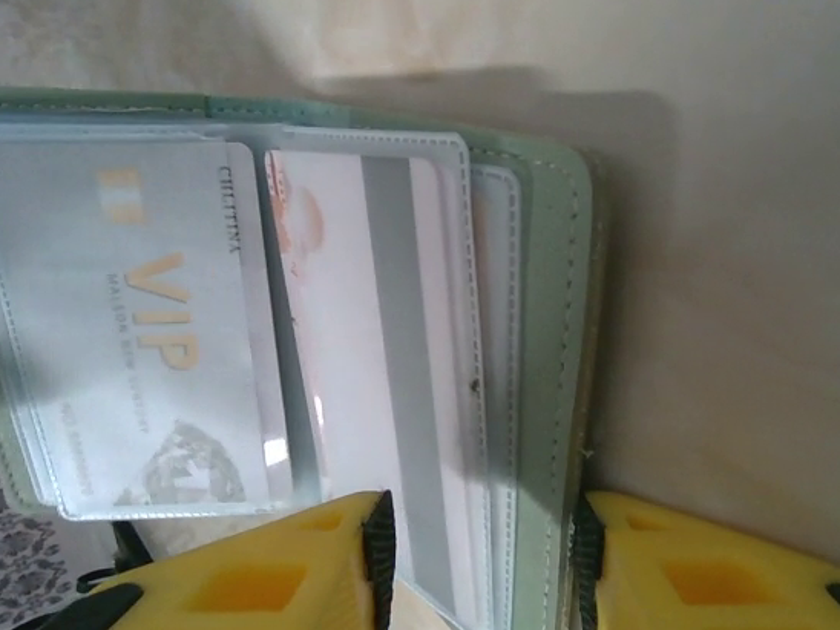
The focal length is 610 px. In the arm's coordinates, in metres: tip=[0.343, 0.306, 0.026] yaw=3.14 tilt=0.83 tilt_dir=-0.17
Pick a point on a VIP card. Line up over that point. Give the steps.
VIP card: at (144, 333)
Going straight down, the gripper lands at: (503, 509)
Offset right in the picture ≈ -0.082 m
Offset up in the picture ≈ 0.014 m
Picture right, in the arm's axes = (cos(yaw), sin(yaw)) = (cos(3.14), sin(3.14)) = (-1.000, 0.002)
Picture up, in the arm's axes = (-sin(yaw), cos(yaw)) = (-0.002, -1.000)
Move = offset right × picture right + offset up × picture up = -0.082 × (-1.000, 0.002) + 0.014 × (-0.002, -1.000) = (0.082, -0.014) m
Goal = tip + move = (0.343, 0.306) + (0.082, -0.014) = (0.425, 0.292) m
Distance to move = √(0.082² + (-0.014)²) = 0.083 m
Lined up to begin with (within 0.02 m)? 0.083 ≥ 0.02, so no
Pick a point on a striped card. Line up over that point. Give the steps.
Striped card: at (382, 379)
Going straight down, the gripper lands at: (503, 509)
Offset right in the picture ≈ -0.029 m
Offset up in the picture ≈ 0.013 m
Picture right, in the arm's axes = (cos(yaw), sin(yaw)) = (cos(3.14), sin(3.14)) = (-1.000, 0.002)
Picture up, in the arm's axes = (-sin(yaw), cos(yaw)) = (-0.002, -1.000)
Move = offset right × picture right + offset up × picture up = -0.029 × (-1.000, 0.002) + 0.013 × (-0.002, -1.000) = (0.029, -0.013) m
Goal = tip + move = (0.343, 0.306) + (0.029, -0.013) = (0.372, 0.293) m
Distance to move = √(0.029² + (-0.013)²) = 0.032 m
Lined up to begin with (within 0.02 m)? 0.032 ≥ 0.02, so no
